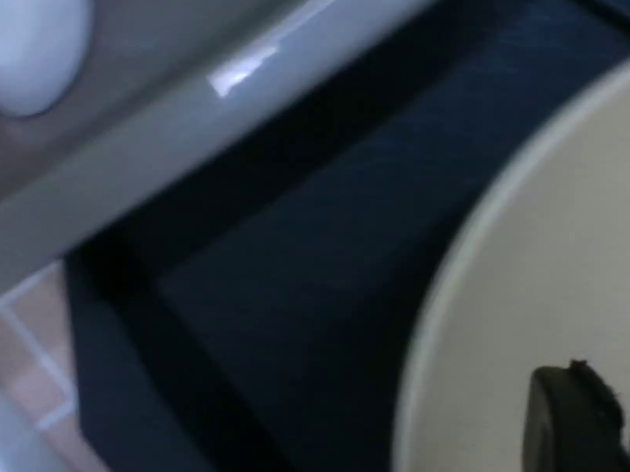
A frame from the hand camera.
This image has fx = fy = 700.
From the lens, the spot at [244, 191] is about 232 mm away.
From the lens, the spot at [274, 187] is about 233 mm away.
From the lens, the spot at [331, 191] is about 235 mm away.
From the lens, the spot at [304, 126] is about 231 mm away.
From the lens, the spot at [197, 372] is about 233 mm away.
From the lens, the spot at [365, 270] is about 236 mm away.
